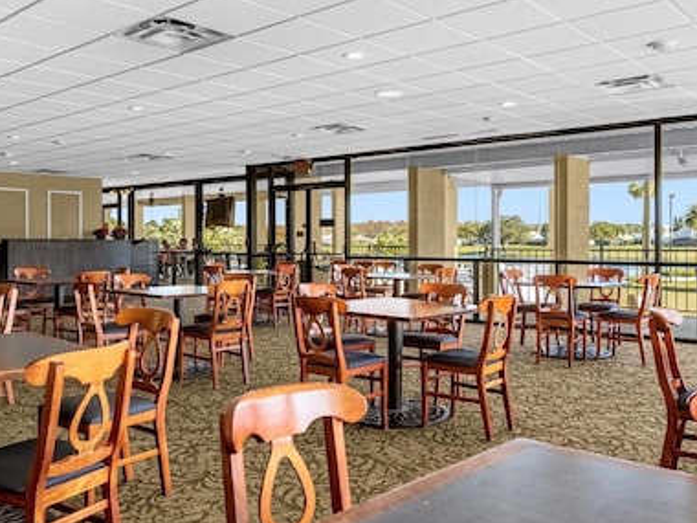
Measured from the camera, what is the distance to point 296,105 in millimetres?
8242

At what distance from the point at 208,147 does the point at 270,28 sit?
6692mm

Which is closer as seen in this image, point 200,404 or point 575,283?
point 200,404

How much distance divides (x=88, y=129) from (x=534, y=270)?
688 cm

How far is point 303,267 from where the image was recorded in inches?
517

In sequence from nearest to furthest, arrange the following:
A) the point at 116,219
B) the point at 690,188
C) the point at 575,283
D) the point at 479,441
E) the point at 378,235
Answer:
the point at 479,441, the point at 575,283, the point at 690,188, the point at 378,235, the point at 116,219

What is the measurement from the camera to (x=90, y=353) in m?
2.39

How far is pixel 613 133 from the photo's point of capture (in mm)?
10579

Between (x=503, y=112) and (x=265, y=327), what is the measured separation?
14.4 feet

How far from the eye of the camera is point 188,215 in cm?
2446

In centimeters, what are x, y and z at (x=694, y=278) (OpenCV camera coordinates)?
(456, 22, 923)

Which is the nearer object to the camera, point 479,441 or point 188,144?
point 479,441

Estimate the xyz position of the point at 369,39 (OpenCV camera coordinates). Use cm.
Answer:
(17, -178, 561)

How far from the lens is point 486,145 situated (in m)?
11.8

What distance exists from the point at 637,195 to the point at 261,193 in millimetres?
7411

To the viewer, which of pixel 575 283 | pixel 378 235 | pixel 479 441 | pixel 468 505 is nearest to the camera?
pixel 468 505

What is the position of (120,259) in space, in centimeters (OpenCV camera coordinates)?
(-504, -4, 1537)

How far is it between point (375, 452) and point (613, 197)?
10637 millimetres

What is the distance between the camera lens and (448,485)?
1463mm

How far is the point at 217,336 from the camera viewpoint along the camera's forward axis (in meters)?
6.27

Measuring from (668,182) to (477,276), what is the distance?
5192 mm

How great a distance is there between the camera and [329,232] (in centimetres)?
1447

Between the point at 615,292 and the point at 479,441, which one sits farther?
the point at 615,292
